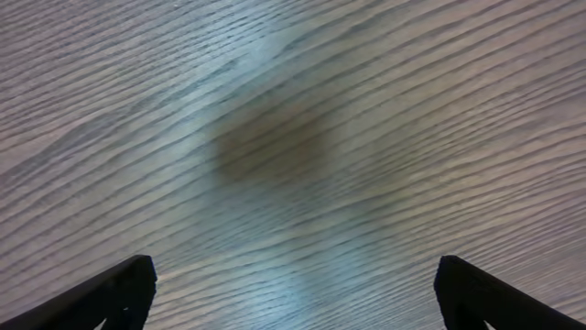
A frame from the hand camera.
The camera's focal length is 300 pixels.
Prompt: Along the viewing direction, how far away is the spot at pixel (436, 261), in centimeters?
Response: 23.7 centimeters or so.

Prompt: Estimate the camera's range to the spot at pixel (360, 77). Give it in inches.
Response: About 7.8 inches from the camera.

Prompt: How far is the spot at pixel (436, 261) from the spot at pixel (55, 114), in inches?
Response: Approximately 11.6 inches.

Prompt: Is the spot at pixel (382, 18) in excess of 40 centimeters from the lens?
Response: No.

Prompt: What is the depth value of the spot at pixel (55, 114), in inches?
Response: The camera is 7.4 inches from the spot at pixel (55, 114).

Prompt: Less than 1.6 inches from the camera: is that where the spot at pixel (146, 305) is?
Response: No.

